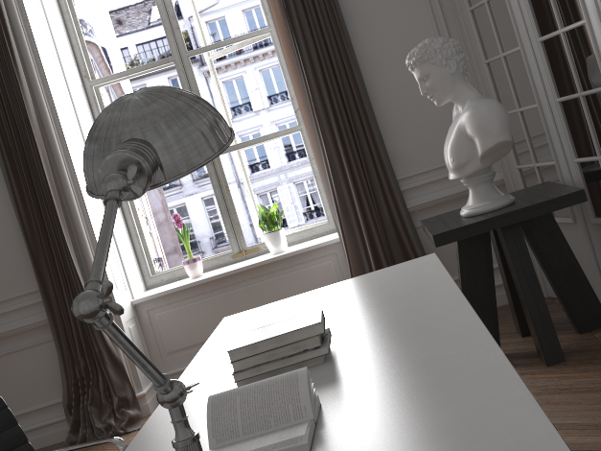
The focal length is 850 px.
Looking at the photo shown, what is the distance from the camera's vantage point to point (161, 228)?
900 cm

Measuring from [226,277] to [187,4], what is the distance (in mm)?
4068

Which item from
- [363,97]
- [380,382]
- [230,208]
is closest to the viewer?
[380,382]

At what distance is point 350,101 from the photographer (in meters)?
5.22

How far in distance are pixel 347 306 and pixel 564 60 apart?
2.04 metres

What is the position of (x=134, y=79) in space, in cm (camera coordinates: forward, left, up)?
(890, 173, 153)

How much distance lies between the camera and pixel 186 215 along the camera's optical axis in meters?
9.02

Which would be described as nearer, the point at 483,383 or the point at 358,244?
the point at 483,383

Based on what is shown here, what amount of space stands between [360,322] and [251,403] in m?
0.82

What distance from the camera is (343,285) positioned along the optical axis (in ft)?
11.1

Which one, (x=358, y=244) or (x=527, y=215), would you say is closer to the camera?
(x=527, y=215)

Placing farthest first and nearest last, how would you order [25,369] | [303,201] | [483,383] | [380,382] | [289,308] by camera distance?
[303,201] > [25,369] > [289,308] > [380,382] > [483,383]

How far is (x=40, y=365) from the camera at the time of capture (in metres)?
5.65

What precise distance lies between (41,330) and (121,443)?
12.2 feet

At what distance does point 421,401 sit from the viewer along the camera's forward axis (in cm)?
171

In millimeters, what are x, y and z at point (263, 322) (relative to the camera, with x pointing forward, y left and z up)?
(3132, 132, -348)

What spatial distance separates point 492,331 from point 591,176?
95cm

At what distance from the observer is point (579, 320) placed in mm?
4287

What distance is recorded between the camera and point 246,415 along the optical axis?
182cm

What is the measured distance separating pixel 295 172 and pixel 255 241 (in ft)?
2.76

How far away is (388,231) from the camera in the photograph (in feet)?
17.3

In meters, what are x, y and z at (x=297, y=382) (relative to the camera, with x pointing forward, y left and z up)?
(1.84, 0.00, -0.33)
